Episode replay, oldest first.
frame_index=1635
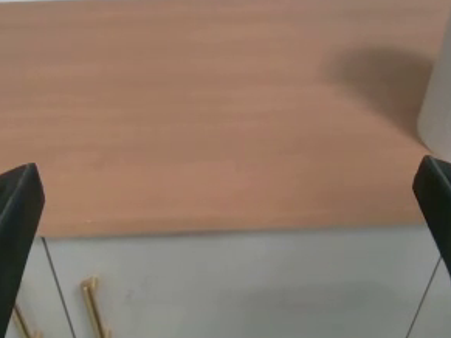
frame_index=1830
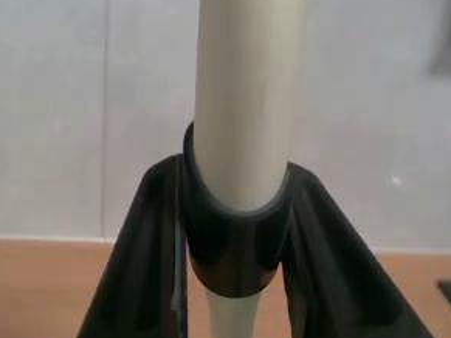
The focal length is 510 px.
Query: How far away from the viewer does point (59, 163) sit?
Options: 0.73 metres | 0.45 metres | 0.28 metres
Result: 0.73 metres
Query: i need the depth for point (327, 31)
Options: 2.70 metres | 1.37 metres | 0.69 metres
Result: 0.69 metres
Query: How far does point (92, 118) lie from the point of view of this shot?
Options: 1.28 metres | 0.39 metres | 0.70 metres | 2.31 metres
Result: 0.70 metres
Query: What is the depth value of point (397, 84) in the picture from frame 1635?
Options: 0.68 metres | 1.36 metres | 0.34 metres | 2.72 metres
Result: 0.68 metres
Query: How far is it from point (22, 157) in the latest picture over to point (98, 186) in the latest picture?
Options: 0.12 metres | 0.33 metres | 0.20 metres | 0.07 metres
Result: 0.12 metres
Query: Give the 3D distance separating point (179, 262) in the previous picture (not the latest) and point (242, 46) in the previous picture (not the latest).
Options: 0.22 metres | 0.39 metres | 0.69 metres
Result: 0.39 metres
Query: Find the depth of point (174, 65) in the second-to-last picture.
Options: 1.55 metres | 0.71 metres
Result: 0.71 metres
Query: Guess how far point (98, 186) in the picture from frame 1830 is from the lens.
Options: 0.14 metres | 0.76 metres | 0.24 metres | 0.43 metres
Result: 0.76 metres
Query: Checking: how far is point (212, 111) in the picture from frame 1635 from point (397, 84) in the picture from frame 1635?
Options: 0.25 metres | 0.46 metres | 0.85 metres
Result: 0.25 metres
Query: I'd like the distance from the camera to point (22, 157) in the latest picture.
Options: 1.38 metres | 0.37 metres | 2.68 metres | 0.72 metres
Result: 0.72 metres
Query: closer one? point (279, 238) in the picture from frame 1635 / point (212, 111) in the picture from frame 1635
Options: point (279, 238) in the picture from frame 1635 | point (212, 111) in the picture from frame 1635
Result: point (279, 238) in the picture from frame 1635
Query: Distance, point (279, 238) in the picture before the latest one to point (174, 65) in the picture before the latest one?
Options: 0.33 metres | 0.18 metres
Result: 0.33 metres
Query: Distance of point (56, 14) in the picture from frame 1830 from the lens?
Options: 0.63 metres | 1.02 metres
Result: 0.63 metres
